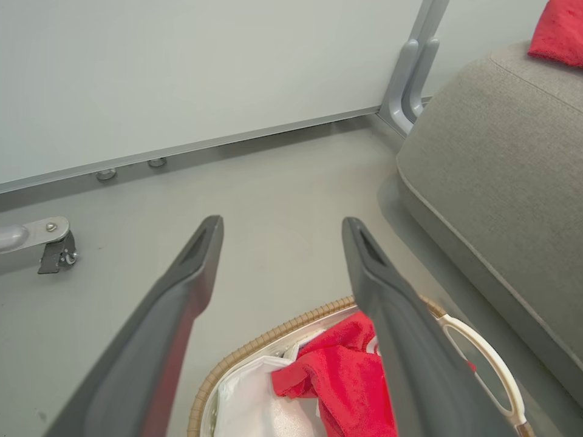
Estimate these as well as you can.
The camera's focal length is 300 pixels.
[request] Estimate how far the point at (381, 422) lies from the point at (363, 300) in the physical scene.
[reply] Around 277 millimeters.
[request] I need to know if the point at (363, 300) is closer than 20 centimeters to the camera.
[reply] Yep.
